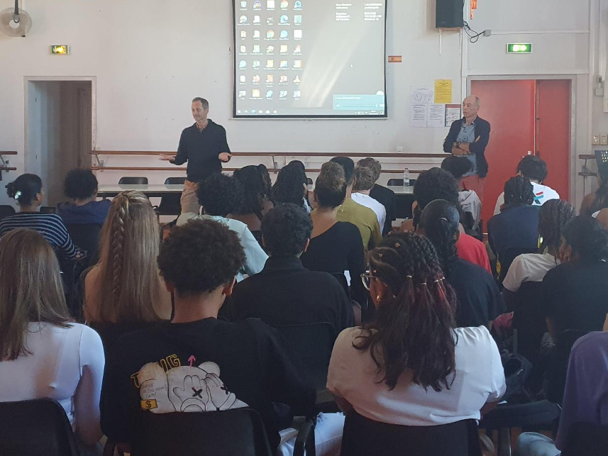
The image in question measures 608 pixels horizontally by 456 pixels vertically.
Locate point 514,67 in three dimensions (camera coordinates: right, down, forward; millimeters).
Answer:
(2467, -1878, 8393)

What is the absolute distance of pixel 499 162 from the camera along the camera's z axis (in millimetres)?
8744

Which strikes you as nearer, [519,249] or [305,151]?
[519,249]

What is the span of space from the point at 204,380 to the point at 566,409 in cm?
90

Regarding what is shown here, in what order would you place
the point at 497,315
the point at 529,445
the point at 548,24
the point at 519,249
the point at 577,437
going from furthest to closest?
the point at 548,24, the point at 519,249, the point at 497,315, the point at 529,445, the point at 577,437

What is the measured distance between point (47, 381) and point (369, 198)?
10.2 ft

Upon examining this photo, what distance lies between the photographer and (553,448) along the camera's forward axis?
6.74 feet

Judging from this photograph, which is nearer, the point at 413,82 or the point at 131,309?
the point at 131,309

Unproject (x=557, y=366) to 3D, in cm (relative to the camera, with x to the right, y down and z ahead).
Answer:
(83, 46, 235)

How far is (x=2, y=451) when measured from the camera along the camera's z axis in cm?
173

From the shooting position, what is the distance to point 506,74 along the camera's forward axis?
8.42 metres

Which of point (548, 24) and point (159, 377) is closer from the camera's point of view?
point (159, 377)

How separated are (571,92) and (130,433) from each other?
781 cm

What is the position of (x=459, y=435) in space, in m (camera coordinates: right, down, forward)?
(0.37, 0.49, 1.70)

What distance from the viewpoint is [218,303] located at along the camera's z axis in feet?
5.97

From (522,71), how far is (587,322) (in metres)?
6.36

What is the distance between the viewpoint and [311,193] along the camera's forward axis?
5.81 metres

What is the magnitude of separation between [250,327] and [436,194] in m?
2.27

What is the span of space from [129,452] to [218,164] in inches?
209

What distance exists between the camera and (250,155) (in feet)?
28.3

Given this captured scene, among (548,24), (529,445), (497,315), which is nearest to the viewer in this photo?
(529,445)

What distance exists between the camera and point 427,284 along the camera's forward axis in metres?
1.73

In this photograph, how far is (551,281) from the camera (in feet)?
8.74
